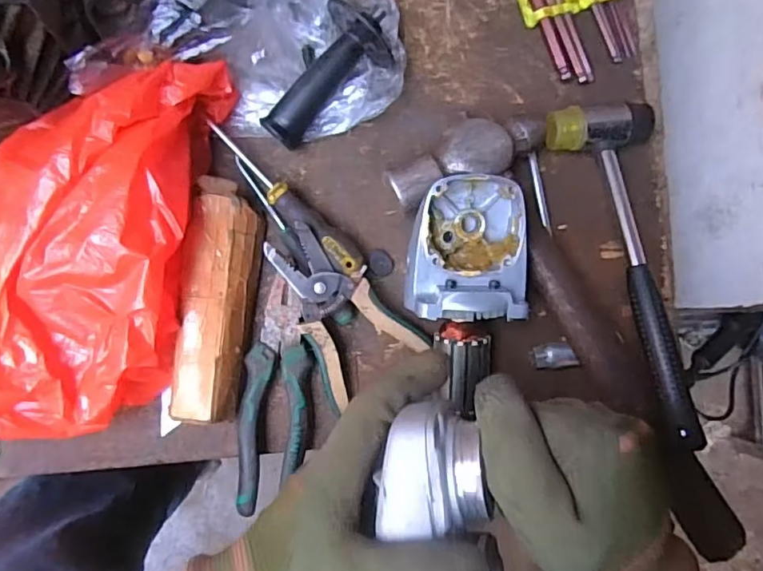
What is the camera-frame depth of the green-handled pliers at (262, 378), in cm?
42.7
